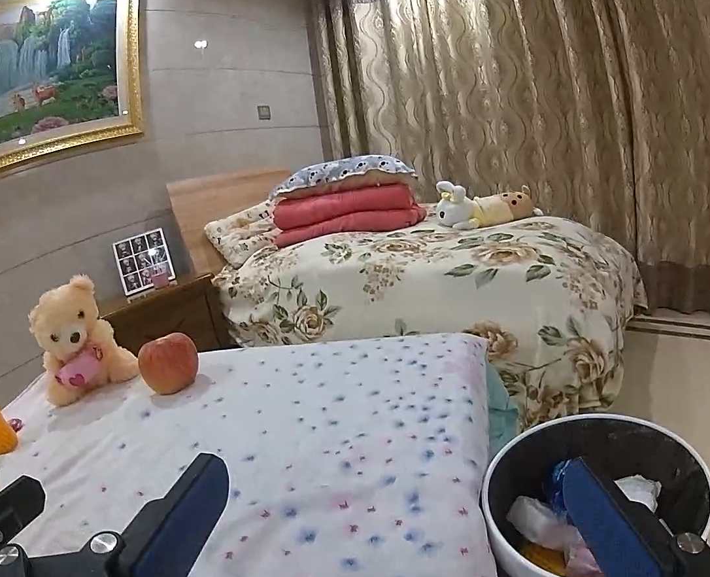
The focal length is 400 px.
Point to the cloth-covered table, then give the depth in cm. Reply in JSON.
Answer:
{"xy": [320, 449], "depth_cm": 34.3}

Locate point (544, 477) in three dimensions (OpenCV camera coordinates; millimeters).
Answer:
(182, 180, 326)

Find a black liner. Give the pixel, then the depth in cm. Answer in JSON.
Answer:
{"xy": [673, 469], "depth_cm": 24.8}

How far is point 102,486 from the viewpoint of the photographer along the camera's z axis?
12.72 inches

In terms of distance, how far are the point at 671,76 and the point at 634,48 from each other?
217mm

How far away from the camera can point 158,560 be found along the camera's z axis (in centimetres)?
6.4

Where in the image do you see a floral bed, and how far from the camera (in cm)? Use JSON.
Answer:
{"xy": [437, 279], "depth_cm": 103.9}

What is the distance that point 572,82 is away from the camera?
155.5cm

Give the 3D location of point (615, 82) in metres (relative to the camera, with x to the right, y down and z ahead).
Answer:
(1.170, -1.025, 1.417)

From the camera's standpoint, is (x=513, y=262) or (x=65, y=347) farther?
(x=513, y=262)

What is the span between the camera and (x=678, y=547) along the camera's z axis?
0.158 feet

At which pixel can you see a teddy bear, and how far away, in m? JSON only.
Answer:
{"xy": [74, 344], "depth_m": 0.530}

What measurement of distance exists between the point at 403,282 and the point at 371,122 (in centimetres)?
159.8

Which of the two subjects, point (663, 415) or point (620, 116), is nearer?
point (663, 415)

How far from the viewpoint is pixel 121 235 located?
1.636 m

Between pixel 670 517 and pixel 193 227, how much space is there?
1904mm

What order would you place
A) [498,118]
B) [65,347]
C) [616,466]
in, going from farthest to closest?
[498,118]
[65,347]
[616,466]

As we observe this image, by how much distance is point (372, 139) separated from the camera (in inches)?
93.30

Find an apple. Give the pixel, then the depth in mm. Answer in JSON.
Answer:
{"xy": [167, 364], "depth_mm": 503}

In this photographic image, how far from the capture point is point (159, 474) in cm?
33.7

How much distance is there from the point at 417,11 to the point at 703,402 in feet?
7.662

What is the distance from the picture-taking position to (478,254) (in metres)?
1.028
